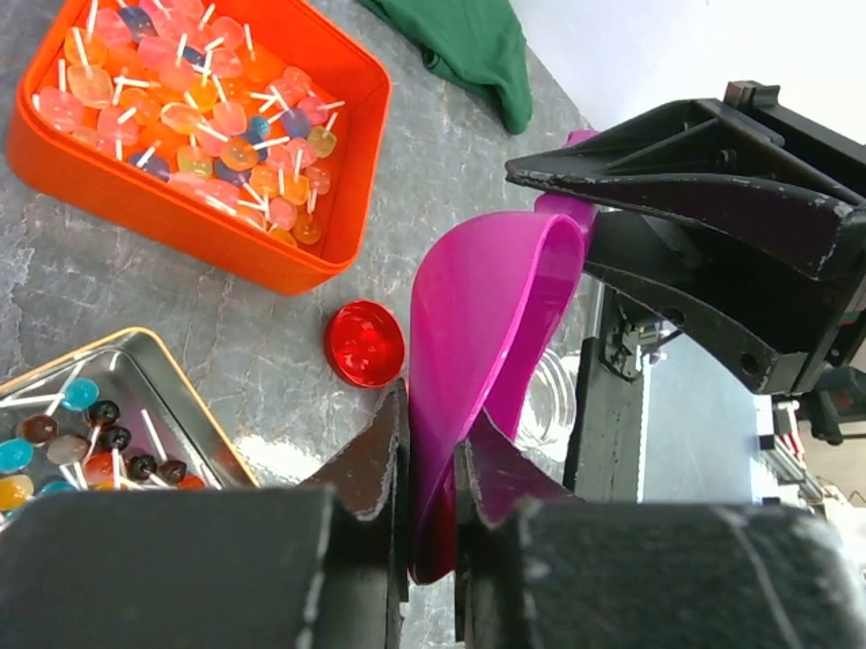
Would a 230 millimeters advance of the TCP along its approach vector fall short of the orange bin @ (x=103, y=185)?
No

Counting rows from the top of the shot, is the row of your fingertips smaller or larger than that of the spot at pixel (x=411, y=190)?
Larger

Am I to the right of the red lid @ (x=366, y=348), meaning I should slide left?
Yes

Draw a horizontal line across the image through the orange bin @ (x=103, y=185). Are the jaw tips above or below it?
Below

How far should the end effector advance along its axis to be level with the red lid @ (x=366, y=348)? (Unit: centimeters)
15.9 centimeters

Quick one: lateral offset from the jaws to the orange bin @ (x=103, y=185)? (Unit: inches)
6.6 inches to the left

